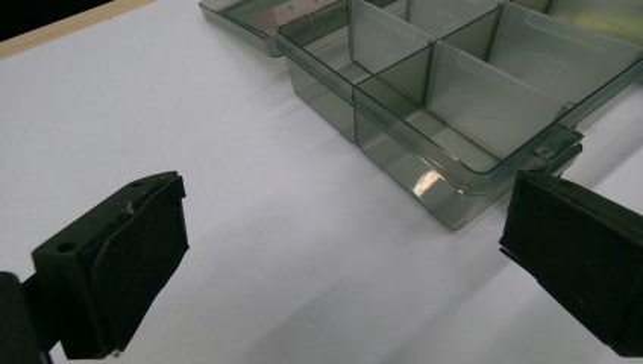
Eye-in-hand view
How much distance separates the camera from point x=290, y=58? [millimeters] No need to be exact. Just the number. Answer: 172
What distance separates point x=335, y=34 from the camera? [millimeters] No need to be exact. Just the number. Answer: 199
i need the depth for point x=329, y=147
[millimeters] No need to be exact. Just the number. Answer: 176
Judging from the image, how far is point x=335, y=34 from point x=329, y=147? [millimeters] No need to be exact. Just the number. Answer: 75
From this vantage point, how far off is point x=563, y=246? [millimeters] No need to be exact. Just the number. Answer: 71
